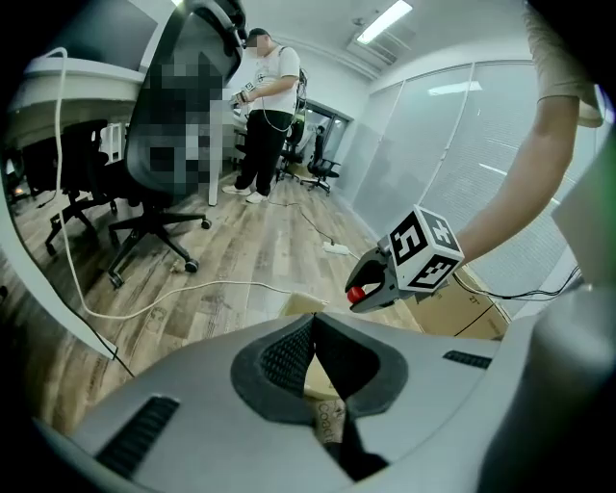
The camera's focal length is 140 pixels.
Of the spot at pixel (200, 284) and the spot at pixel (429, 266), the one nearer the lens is the spot at pixel (429, 266).
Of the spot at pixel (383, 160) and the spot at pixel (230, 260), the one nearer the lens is the spot at pixel (230, 260).
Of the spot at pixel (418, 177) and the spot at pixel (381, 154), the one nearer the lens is the spot at pixel (418, 177).
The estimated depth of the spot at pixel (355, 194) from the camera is 2.32 meters.
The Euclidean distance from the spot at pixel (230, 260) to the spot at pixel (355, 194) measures 2.19 meters.
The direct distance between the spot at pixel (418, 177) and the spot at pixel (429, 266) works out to 1.60 meters.
